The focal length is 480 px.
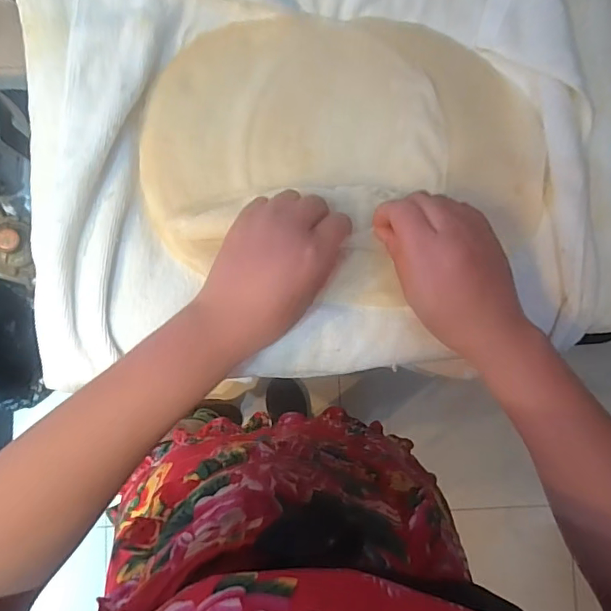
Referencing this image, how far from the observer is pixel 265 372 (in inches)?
15.77

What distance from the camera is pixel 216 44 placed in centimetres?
41.1

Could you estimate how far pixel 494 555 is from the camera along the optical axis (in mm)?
1245

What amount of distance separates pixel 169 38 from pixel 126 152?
0.341 ft

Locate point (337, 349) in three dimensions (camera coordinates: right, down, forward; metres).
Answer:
(0.027, 0.037, 0.401)

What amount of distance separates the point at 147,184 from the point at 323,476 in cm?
29.4

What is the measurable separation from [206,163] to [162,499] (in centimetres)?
32.1

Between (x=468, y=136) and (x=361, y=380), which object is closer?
(x=468, y=136)

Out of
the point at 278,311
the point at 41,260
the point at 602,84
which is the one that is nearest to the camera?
the point at 278,311

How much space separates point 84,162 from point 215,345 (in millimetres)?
177

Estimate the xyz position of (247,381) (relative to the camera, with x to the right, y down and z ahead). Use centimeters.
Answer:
(-15.2, 20.1, 127.2)

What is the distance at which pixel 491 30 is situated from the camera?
16.53 inches

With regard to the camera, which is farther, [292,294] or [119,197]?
[119,197]

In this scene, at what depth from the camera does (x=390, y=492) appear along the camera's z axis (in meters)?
0.452

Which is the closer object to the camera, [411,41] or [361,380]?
[411,41]

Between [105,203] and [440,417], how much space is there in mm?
1099

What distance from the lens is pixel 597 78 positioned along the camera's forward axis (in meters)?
0.404

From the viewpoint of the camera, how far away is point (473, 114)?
41.2 centimetres

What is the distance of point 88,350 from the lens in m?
0.378

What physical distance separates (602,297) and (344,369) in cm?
22.2

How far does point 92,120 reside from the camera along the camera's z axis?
0.375m

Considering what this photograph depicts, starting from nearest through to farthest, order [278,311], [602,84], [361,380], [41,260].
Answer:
[278,311], [41,260], [602,84], [361,380]

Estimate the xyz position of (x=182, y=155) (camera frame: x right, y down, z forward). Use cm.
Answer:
(-10.0, -12.2, 39.7)
